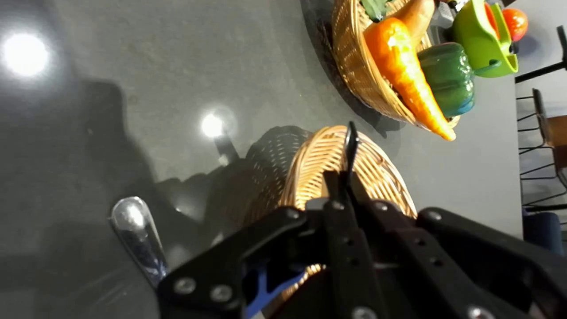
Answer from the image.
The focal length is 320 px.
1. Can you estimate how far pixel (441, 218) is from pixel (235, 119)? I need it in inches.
6.8 inches.
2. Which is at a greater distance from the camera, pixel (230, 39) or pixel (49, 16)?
Pixel (230, 39).
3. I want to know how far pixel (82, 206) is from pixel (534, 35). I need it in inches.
130.7 inches.
